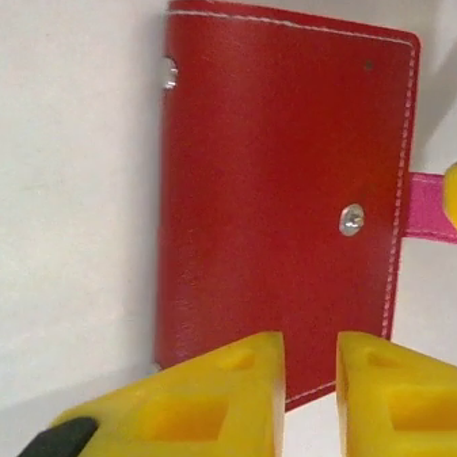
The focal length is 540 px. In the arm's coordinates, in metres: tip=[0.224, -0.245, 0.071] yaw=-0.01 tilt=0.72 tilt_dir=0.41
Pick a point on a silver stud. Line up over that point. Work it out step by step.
Silver stud: pixel (353, 214)
Spot straight below the gripper: (203, 288)
Error right in the image ≈ 0.044 m
Error up in the image ≈ 0.009 m
Image right, in the arm's axes = (cos(yaw), sin(yaw)) = (cos(-0.01), sin(-0.01)) = (1.000, -0.010)
Image up, in the arm's axes = (-sin(yaw), cos(yaw)) = (0.010, 1.000)
Move = error right × image right + error up × image up = 0.044 × (1.000, -0.010) + 0.009 × (0.010, 1.000) = (0.044, 0.009) m
Target = tip + move = (0.224, -0.245) + (0.044, 0.009) = (0.268, -0.236) m
Distance to move = √(0.044² + 0.009²) = 0.045 m
Already lined up (within 0.02 m)? 0.045 ≥ 0.02, so no
